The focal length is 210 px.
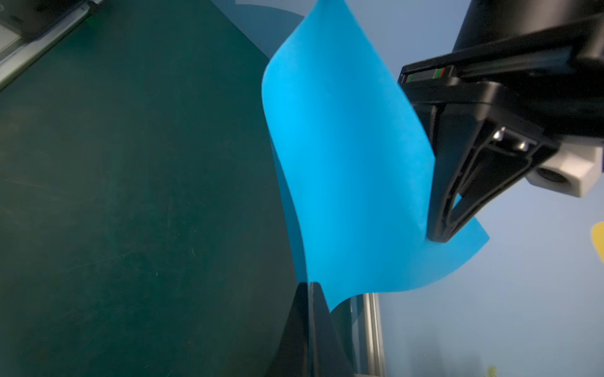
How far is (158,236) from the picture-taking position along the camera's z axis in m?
0.317

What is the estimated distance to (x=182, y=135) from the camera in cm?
39.5

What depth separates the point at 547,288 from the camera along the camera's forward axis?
406mm

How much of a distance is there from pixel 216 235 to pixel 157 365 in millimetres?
174

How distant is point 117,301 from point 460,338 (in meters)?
0.616

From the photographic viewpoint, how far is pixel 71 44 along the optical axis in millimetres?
309

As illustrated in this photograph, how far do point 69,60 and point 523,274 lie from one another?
866mm

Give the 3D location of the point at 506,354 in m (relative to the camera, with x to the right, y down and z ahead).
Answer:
(0.385, 0.308, 0.397)

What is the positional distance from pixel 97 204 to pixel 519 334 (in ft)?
2.409

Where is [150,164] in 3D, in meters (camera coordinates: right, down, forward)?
(-0.243, -0.022, 0.339)

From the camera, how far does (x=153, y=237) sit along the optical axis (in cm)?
31.1

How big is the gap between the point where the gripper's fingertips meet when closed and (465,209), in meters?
0.109

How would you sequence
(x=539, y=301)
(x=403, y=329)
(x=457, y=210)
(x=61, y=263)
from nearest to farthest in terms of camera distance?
1. (x=457, y=210)
2. (x=61, y=263)
3. (x=539, y=301)
4. (x=403, y=329)

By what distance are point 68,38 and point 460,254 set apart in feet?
1.768

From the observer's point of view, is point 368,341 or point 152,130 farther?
point 368,341

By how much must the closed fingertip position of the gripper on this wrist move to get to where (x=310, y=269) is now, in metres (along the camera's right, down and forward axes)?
(0.004, -0.008, 0.012)

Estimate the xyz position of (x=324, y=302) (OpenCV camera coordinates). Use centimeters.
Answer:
(0.9, 4.5, 8.3)

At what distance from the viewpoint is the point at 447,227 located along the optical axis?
128 mm

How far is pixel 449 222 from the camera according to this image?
12.6 cm

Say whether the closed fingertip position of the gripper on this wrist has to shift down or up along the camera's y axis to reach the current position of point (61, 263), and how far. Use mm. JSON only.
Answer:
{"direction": "down", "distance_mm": 38}

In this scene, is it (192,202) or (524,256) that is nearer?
(192,202)

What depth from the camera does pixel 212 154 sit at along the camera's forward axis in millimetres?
432

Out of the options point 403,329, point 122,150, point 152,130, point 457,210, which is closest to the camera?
point 457,210

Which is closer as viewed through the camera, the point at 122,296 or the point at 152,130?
the point at 122,296

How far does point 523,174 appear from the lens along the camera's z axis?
0.119 metres

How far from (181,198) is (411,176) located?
36.1cm

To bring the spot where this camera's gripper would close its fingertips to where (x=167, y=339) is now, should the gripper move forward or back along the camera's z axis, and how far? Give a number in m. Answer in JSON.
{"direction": "forward", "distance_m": 0.192}
